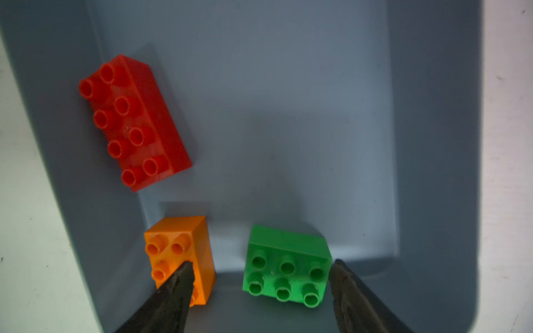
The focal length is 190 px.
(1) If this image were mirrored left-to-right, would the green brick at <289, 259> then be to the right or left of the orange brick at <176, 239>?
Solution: Left
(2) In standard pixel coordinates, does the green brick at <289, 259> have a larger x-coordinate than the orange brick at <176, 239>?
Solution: Yes
